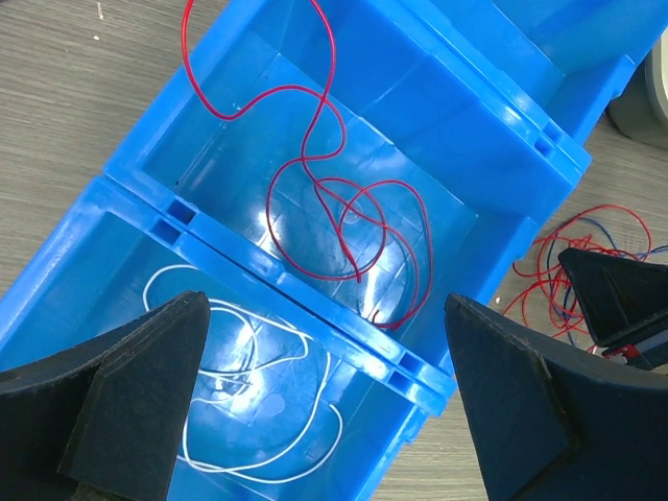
At what distance from the camera does the surface at column 633, row 30 appear? Around 291 millimetres
How far from the camera would you say the surface at column 565, row 106 is? Around 330 millimetres
Straight-line distance, the surface at column 290, row 223 to the surface at column 633, row 30? Around 282 millimetres
From the camera's point of view, is the surface at column 117, row 46 or the surface at column 614, row 115 farther away? The surface at column 614, row 115
